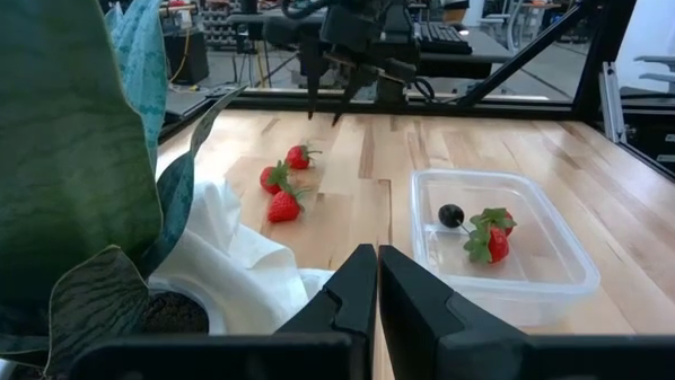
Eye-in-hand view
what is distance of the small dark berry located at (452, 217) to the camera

Its depth is about 385 mm.

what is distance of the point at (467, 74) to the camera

Its depth is about 1008 mm.

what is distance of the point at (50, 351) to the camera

Its depth is about 124 mm.

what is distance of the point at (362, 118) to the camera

Its depth is about 711 mm.

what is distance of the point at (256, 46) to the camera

Its depth is about 1159 mm.

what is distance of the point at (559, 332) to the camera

Its depth is about 280 mm.

